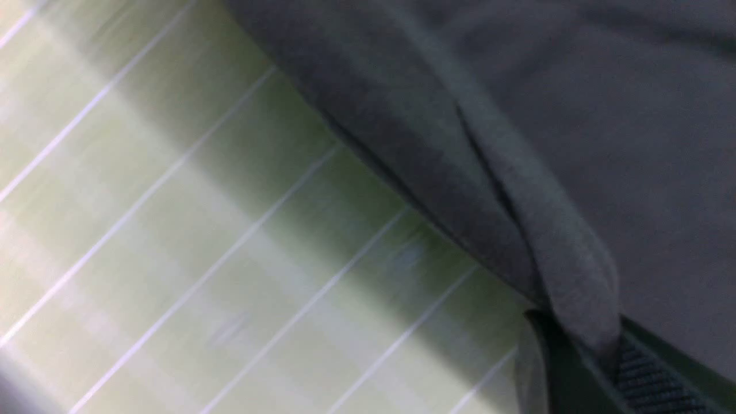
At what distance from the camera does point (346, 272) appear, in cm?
26.5 cm
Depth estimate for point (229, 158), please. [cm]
25.6 cm
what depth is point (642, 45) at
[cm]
26.3 cm
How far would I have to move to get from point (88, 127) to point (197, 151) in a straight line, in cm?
5.2 cm
